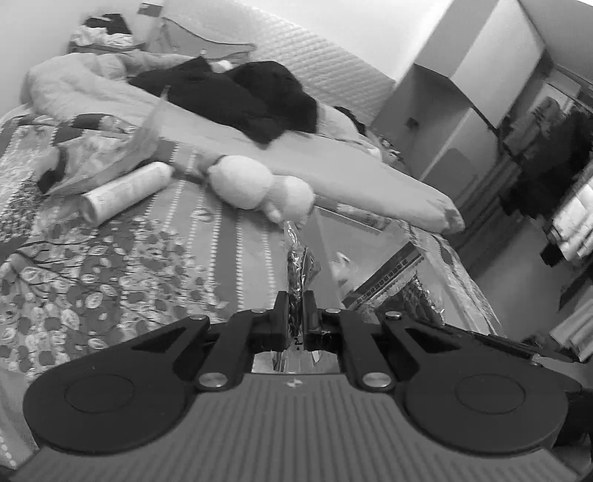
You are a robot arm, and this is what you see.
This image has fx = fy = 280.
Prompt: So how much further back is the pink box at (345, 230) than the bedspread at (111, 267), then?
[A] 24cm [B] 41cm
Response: [A]

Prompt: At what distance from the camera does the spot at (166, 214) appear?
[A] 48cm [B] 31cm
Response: [A]

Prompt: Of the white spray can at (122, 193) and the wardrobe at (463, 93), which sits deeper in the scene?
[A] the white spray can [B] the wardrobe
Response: [B]

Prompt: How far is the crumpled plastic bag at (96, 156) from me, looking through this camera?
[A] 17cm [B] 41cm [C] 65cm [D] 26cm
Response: [B]

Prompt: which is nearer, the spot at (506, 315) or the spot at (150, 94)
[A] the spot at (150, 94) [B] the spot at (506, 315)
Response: [A]

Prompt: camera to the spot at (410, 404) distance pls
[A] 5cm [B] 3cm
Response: [A]

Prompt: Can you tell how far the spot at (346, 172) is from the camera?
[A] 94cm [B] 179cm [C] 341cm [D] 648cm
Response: [A]

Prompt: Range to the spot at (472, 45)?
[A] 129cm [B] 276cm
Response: [A]

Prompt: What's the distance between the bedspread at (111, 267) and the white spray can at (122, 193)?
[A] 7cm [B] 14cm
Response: [B]

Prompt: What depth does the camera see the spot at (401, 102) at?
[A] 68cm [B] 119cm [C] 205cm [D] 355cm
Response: [C]

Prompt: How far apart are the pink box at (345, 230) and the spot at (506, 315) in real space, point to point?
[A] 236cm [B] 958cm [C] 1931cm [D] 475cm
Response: [A]

